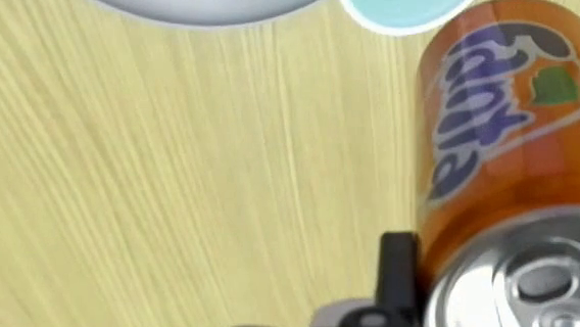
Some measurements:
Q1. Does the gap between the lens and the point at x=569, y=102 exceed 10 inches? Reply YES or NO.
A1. NO.

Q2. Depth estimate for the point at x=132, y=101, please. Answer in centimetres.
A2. 52.4 centimetres.

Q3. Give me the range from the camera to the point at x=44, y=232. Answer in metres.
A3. 0.579 metres.

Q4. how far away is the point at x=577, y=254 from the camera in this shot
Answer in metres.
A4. 0.131 metres.

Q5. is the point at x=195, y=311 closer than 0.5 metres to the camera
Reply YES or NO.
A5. NO.

